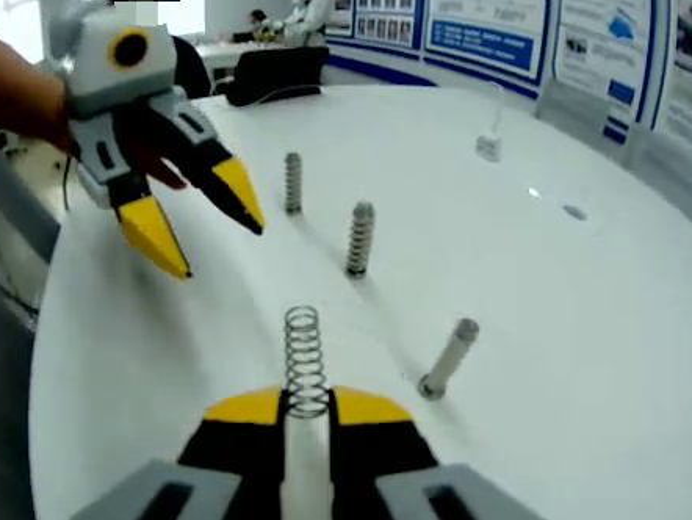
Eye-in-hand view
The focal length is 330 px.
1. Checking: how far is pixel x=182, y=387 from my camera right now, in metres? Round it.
The depth is 0.16 metres.
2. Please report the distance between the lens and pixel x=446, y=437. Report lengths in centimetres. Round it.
The camera is 15 centimetres from pixel x=446, y=437.
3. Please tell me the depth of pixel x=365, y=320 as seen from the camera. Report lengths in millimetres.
I'd estimate 214 millimetres.
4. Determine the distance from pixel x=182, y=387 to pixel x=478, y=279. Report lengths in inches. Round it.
Somewhere around 9 inches.
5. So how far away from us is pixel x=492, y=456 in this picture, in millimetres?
Maybe 145 millimetres.
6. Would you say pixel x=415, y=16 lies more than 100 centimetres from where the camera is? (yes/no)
Yes
